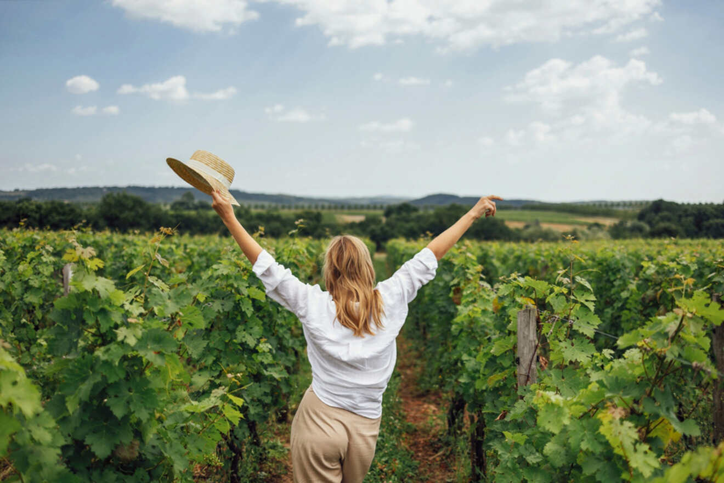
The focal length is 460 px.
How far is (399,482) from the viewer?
476 cm

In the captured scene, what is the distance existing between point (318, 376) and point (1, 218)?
36150 mm

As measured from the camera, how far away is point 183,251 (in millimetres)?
11875

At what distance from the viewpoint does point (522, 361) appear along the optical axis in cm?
330

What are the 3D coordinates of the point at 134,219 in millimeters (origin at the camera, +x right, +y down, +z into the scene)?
(-31367, -2989, 63312)

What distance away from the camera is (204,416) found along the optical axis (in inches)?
121

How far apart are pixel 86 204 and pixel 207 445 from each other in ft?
226

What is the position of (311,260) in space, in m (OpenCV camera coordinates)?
(-1.14, 0.44, 10.46)

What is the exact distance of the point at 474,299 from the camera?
18.2ft

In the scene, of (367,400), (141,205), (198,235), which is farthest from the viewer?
(141,205)

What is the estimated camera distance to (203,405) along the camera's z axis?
2438 mm

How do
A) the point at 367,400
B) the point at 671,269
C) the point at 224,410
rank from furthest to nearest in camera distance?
the point at 671,269 → the point at 224,410 → the point at 367,400

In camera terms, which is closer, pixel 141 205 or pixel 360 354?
pixel 360 354

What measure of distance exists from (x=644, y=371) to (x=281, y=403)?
4.12 metres

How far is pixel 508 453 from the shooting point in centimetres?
275

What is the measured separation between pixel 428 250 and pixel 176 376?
5.42 ft

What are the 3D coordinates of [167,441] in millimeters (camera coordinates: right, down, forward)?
(-987, 1015, 2330)

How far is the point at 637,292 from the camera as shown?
6.96 meters

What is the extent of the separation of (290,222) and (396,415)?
6506cm

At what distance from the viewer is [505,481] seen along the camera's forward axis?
2.67m

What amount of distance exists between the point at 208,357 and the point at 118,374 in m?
2.25

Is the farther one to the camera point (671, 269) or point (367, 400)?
point (671, 269)

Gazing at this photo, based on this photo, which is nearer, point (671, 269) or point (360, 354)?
point (360, 354)
